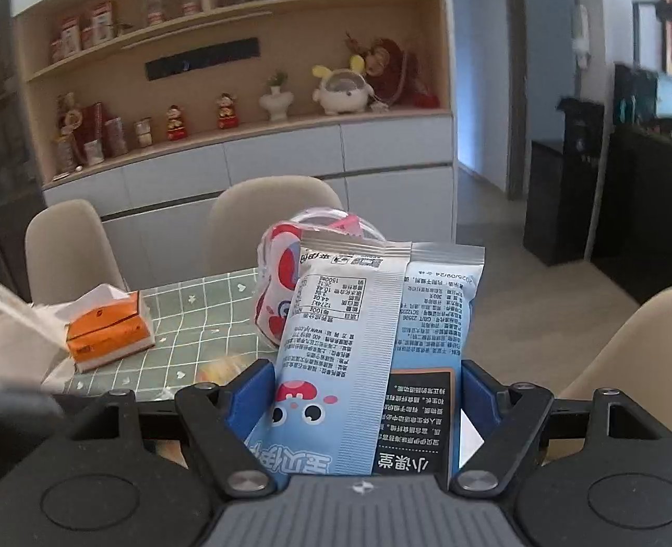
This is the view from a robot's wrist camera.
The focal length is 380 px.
Input: Checking: how far is the point at x=525, y=158 from my camera right now? Answer in a sentence.
Output: The camera's distance to the point at x=525, y=158 comes out to 9.2 feet.
Input: Next, the distance between the point at x=482, y=149 and the point at x=546, y=56. Answer in a sentence.
Output: The distance of the point at x=482, y=149 from the point at x=546, y=56 is about 3.6 feet.
Input: Estimate the camera's range to the point at x=250, y=217. Answer in a sentence.
Output: Looking through the camera, the point at x=250, y=217 is about 3.3 feet away.
Input: The point at x=546, y=56 or the point at x=586, y=376, farther from camera? Answer in a sentence.
Output: Between the point at x=546, y=56 and the point at x=586, y=376, the one lying at greater depth is the point at x=546, y=56.
Input: Which one is more distant from the lens: the point at x=160, y=351 or the point at x=482, y=149? Answer in a sentence.
Output: From the camera's viewpoint, the farther of the point at x=160, y=351 and the point at x=482, y=149 is the point at x=482, y=149.
Input: In the actual world, the point at x=160, y=351 is how far from the point at x=525, y=158? Answer in a sentence.
Output: The vector from the point at x=160, y=351 to the point at x=525, y=158 has a length of 10.0 feet.
